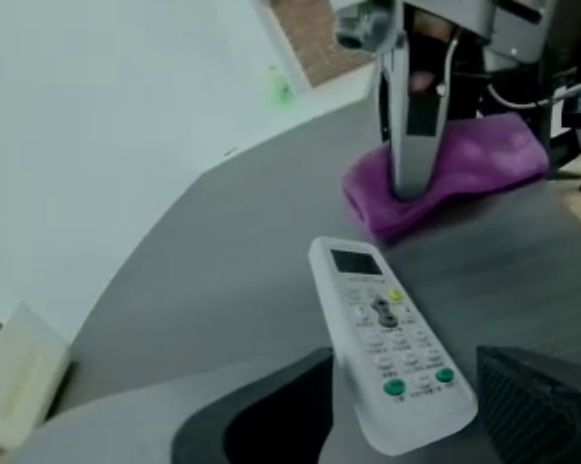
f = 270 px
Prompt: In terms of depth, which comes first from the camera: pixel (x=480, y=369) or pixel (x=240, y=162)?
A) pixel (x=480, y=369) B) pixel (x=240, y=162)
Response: A)

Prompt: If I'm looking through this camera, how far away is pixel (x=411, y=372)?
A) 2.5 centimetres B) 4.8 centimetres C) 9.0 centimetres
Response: C)

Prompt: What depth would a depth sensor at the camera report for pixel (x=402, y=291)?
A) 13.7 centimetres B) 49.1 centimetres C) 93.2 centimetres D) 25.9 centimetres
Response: A)

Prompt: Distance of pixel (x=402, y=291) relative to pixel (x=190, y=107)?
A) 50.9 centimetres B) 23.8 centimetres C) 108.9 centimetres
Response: C)

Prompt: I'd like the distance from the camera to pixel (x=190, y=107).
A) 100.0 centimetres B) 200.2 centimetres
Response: A)

